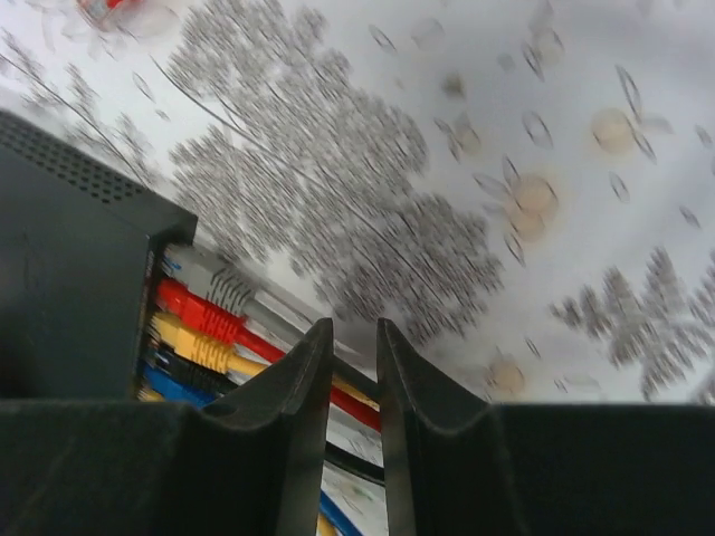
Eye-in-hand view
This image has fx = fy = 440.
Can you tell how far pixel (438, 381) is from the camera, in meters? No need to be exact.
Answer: 0.09 meters.
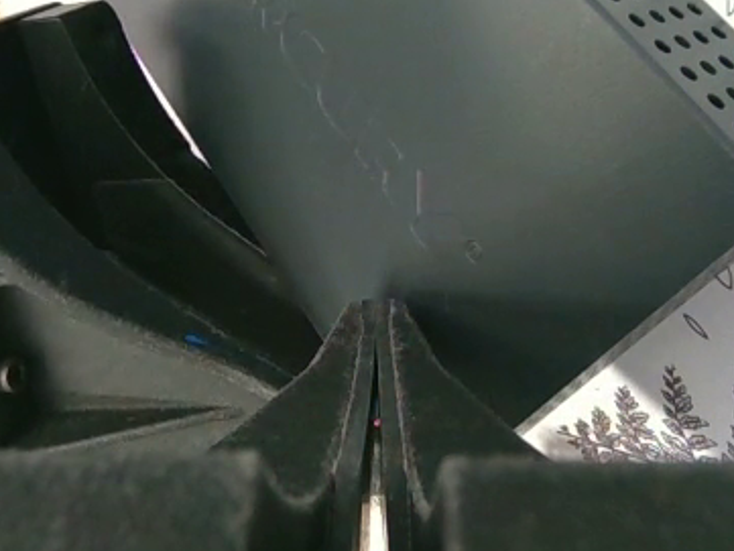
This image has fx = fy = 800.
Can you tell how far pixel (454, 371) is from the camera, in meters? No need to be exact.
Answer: 0.15 meters.
